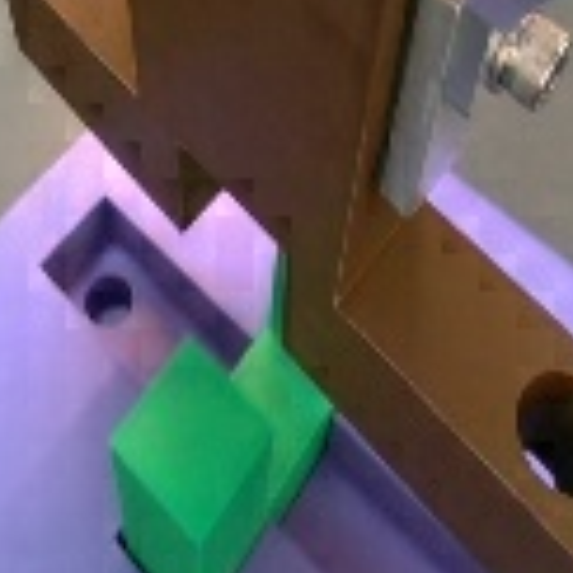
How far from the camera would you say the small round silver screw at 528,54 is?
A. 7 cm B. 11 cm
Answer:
B.
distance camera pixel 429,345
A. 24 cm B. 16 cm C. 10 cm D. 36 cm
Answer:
B.
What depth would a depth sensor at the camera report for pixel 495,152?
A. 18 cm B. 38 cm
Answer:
B.
